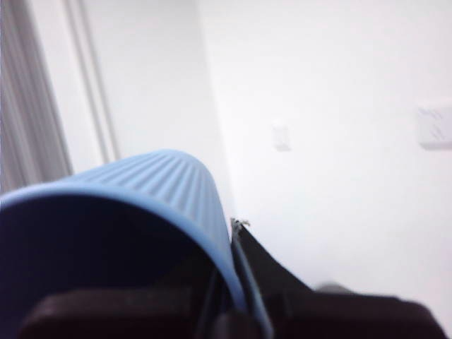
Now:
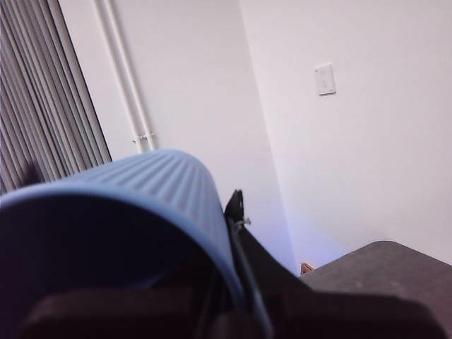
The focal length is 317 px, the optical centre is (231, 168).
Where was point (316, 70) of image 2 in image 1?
[273, 127]
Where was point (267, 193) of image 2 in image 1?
hidden
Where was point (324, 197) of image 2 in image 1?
[278, 239]
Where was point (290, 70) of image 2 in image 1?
[252, 124]
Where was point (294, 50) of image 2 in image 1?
[256, 108]
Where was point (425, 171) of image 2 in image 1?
[360, 221]
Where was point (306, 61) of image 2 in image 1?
[266, 118]
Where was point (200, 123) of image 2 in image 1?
hidden
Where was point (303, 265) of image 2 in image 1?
hidden
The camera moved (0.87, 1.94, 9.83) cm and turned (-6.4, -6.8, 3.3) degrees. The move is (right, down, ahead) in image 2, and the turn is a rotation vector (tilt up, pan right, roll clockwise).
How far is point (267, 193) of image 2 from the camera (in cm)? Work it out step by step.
In image 1: hidden, so can't triangulate
Depth by eye ≈ 146.5 cm
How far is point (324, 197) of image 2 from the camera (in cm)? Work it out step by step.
In image 1: (278, 239)
Lens distortion: small
Without the rotation = (278, 239) rotated by (6.4, 6.8, -3.3) degrees = (319, 200)
Shift in x = 319 − 324 = -5 px, too small to triangulate
Depth by eye ≈ 116.9 cm
